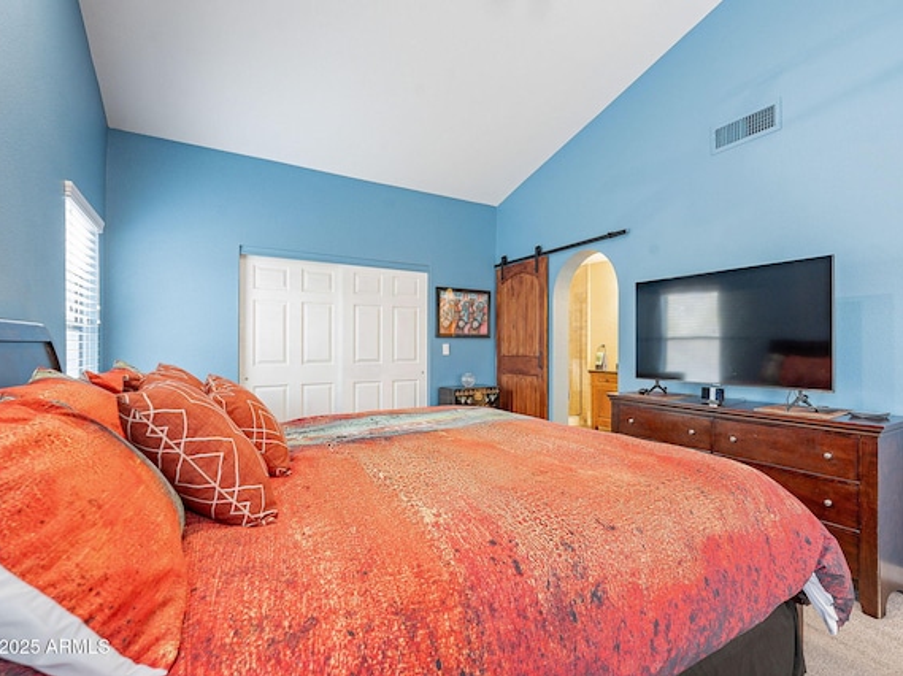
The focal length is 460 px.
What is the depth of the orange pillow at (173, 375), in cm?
174.0
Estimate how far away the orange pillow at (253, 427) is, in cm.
154.5
